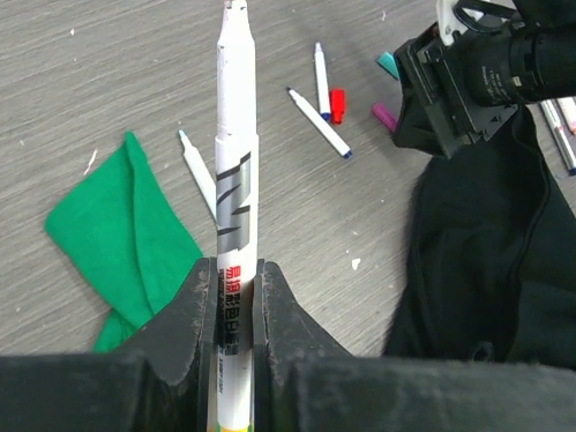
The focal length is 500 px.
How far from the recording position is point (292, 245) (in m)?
0.429

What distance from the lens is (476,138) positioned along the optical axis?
408 millimetres

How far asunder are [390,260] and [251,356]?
391 millimetres

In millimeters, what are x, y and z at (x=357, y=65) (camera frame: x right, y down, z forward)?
(68, -150, 506)

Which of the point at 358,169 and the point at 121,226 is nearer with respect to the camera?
the point at 121,226

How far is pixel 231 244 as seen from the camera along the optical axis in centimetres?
11.2

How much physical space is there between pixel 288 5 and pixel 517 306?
348mm

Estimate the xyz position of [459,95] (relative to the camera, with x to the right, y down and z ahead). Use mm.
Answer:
(128, -90, 386)

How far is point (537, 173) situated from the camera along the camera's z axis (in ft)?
1.621

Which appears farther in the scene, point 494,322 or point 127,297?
point 494,322

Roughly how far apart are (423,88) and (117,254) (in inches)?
10.55

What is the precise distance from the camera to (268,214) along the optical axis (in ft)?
1.410

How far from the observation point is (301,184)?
1.471 feet

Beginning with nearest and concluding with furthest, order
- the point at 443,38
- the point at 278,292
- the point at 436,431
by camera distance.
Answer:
the point at 436,431
the point at 278,292
the point at 443,38

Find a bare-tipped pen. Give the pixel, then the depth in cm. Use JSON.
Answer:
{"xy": [236, 142], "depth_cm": 10.9}

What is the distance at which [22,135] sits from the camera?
1.243 ft

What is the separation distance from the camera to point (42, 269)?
0.357 m

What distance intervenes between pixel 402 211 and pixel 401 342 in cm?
11.9
